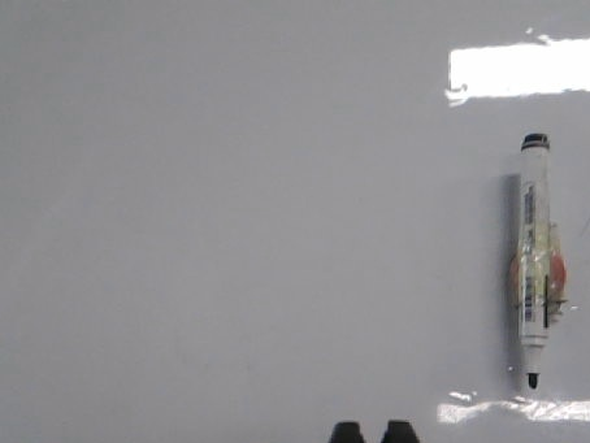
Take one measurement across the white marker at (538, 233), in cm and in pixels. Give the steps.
Physical span ~ 12.8 cm
Edges: (538, 134), (538, 374)
Span in the image = 374 - 134 = 240 px
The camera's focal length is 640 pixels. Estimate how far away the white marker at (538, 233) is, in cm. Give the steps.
Distance = focal length * physical span / span in the image = 640 * 12.8 / 240 = 34.1 cm
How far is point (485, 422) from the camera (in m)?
0.34
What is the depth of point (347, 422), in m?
0.11
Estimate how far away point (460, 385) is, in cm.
34.6
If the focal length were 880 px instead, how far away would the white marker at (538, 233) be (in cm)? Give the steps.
Distance = focal length * physical span / span in the image = 880 * 12.8 / 240 = 46.9 cm
